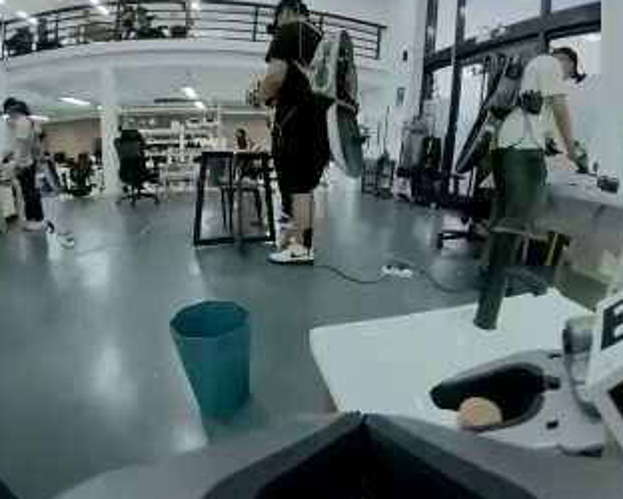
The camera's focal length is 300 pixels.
<question>What margin of depth does pixel (280, 70) have over the cap at pixel (478, 410)? Answer in cm. Round it.</question>
<answer>141</answer>
<question>What margin of depth does pixel (126, 120) have over pixel (260, 258)? Answer in cm. Round it.</question>
<answer>367</answer>
<question>What margin of depth does pixel (80, 192) have over pixel (476, 50)? Answer in cm. Round it.</question>
<answer>174</answer>
<question>Pixel (292, 74) is how far from the camera? Answer in cm. Round it.</question>
<answer>161</answer>
<question>Measure the straight-line distance from the cap at pixel (478, 410) to pixel (476, 50). Answer in cm. Round it.</question>
<answer>530</answer>
<question>How far away from the viewer does pixel (276, 72) sit? Answer in cm. Round it.</question>
<answer>158</answer>
